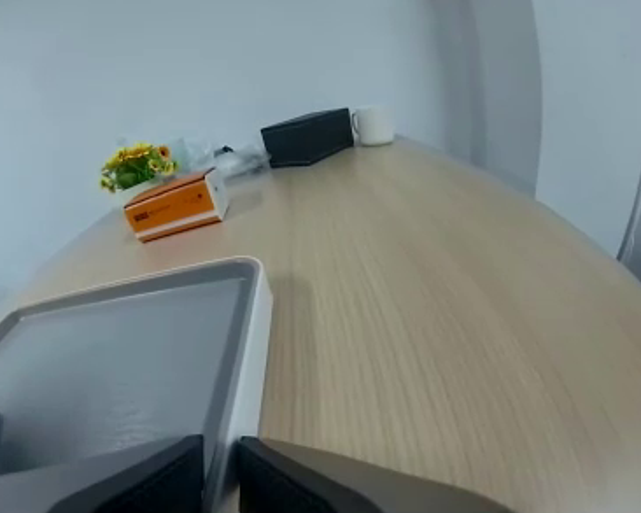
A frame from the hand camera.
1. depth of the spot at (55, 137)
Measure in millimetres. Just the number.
625
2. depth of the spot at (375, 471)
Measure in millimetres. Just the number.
69
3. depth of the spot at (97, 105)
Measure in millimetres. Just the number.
628
